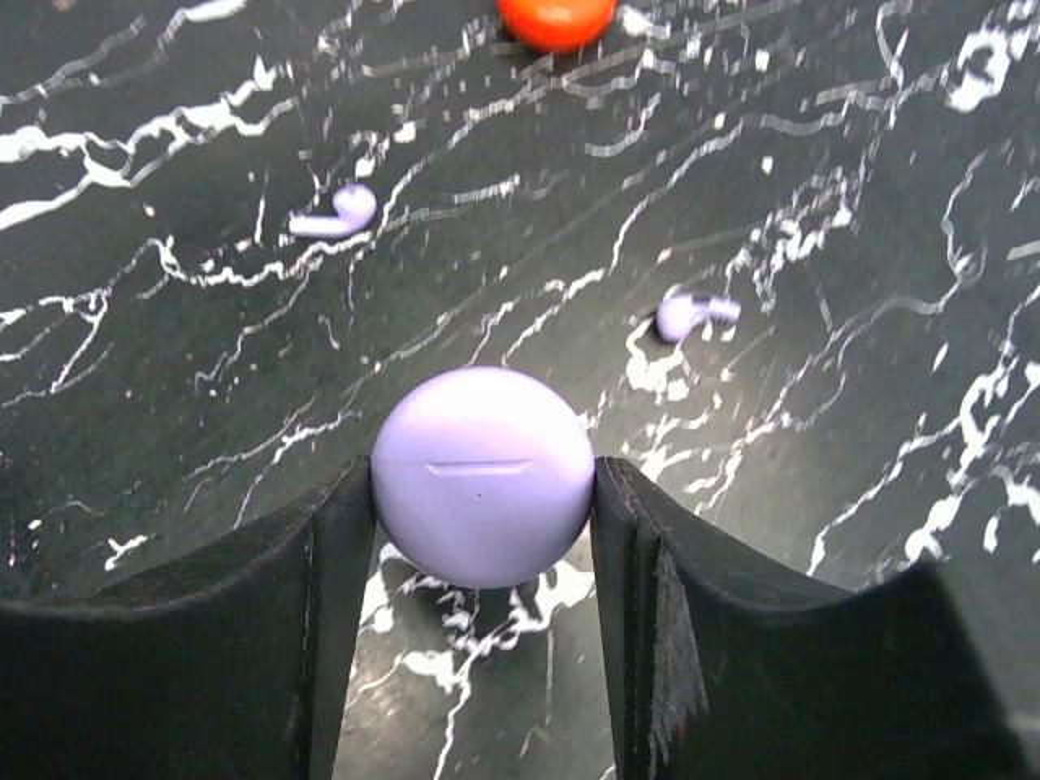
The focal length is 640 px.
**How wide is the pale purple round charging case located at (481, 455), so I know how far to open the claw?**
Approx. 4.7 cm

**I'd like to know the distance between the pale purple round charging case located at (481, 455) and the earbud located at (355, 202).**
Approx. 14.7 cm

